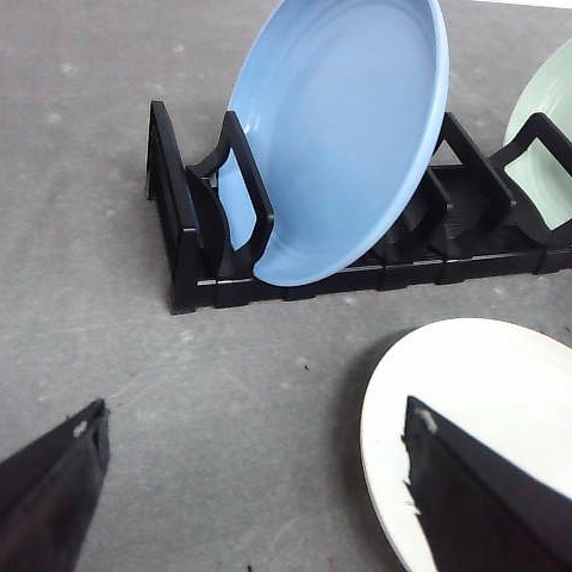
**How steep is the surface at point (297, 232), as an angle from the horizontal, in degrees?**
Approx. 52°

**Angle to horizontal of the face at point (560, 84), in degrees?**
Approx. 65°

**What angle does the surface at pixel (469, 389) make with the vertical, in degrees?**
Approx. 77°

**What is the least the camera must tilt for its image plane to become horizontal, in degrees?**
Approx. 40°

